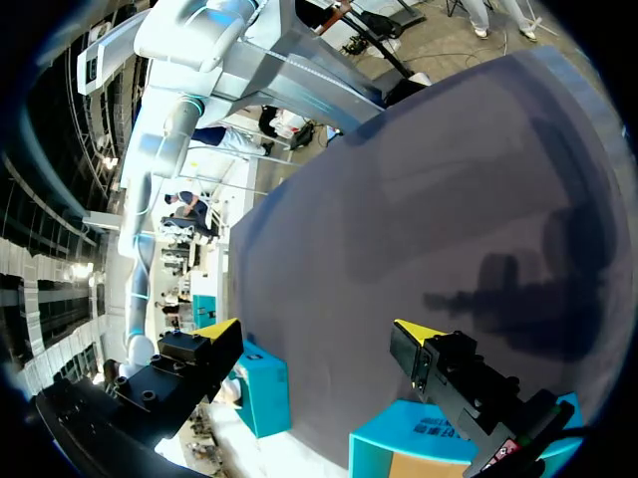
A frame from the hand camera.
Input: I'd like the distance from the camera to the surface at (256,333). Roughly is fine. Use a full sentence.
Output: The distance from the camera to the surface at (256,333) is 80 cm.
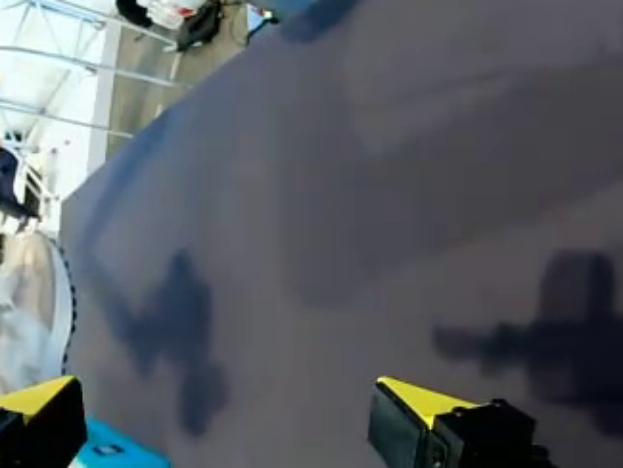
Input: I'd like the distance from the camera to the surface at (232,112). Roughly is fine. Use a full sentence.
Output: The distance from the camera to the surface at (232,112) is 58 cm.
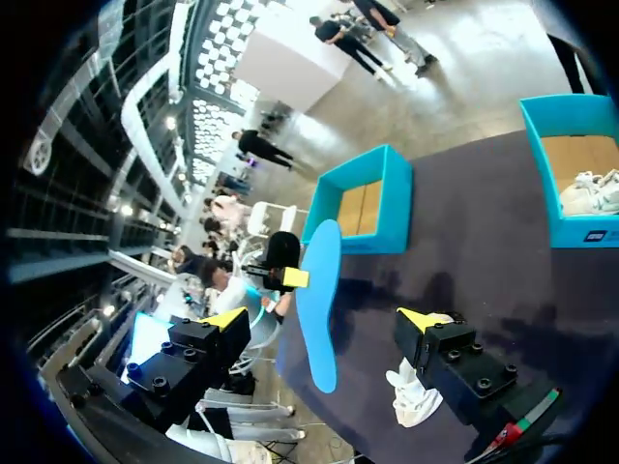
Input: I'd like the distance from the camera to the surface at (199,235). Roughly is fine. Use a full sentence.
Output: The distance from the camera to the surface at (199,235) is 626 cm.
